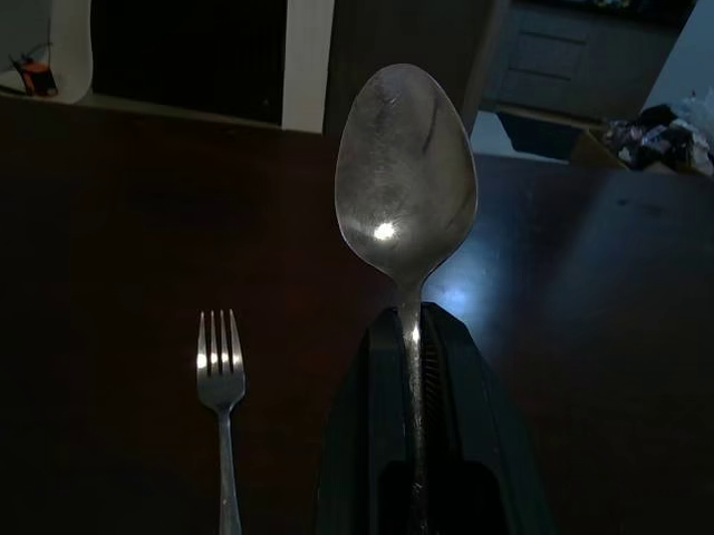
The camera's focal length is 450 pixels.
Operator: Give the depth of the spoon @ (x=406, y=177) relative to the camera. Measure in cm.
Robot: About 13.0 cm.
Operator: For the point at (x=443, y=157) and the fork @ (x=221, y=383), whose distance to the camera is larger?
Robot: The fork @ (x=221, y=383).
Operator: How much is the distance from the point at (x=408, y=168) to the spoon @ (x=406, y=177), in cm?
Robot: About 0.3 cm.
